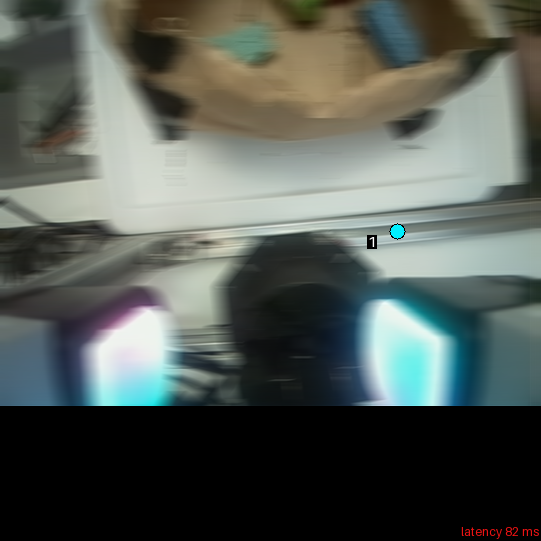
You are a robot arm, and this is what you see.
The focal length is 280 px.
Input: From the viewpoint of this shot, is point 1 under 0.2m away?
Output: No
